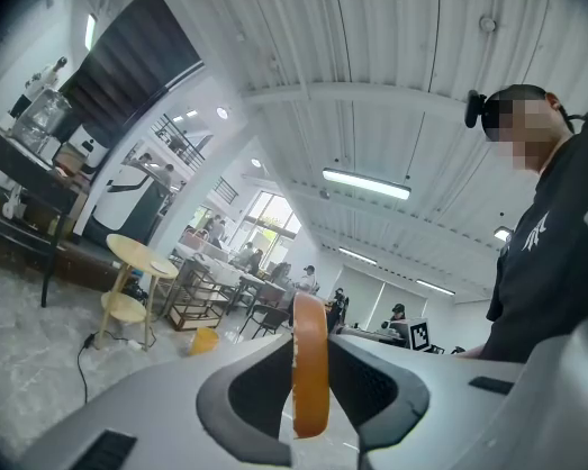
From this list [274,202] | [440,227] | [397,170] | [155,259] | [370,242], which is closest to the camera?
[155,259]

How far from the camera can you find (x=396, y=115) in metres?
1.33

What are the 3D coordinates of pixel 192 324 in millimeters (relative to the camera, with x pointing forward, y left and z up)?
(1662, 1174, -991)

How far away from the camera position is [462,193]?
1.53 m

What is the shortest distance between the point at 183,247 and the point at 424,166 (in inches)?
120.75

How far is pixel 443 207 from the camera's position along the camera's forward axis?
1.90m

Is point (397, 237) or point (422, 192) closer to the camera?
point (422, 192)

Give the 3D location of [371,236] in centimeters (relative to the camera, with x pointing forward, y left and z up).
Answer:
(389.5, -188.8, -2.5)

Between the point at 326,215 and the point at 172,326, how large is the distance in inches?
144.44

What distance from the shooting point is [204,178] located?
1884 millimetres

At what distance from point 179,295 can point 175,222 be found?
0.83 meters

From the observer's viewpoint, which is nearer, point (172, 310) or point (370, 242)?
point (172, 310)

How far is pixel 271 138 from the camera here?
2.56 metres

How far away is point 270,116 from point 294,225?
10.360 ft

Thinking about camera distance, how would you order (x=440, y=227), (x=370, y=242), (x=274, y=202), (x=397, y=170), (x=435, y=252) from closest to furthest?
(x=397, y=170) < (x=440, y=227) < (x=435, y=252) < (x=370, y=242) < (x=274, y=202)

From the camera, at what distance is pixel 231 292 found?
9.705 ft

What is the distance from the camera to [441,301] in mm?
3720

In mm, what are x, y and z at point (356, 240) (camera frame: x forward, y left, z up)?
(4421, -1706, -126)

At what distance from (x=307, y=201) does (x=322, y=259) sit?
1.63m

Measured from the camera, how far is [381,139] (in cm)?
167.8

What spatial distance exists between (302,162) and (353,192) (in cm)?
101.0

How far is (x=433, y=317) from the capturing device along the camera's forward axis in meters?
3.70

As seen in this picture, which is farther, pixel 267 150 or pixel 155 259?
pixel 267 150
